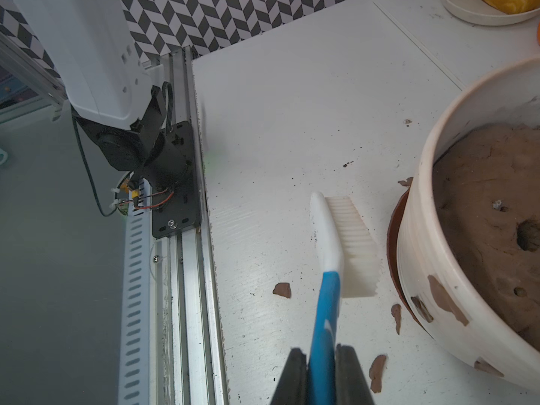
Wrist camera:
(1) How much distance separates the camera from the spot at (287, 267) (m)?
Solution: It's roughly 0.31 meters from the lens.
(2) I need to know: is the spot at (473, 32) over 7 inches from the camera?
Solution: yes
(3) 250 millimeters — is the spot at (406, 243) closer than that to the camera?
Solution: yes
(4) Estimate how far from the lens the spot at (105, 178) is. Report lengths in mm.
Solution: The spot at (105, 178) sits about 456 millimeters away.
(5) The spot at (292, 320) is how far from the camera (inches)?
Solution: I'd say 11 inches.
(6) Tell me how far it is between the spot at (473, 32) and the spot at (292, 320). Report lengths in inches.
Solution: Somewhere around 20 inches.
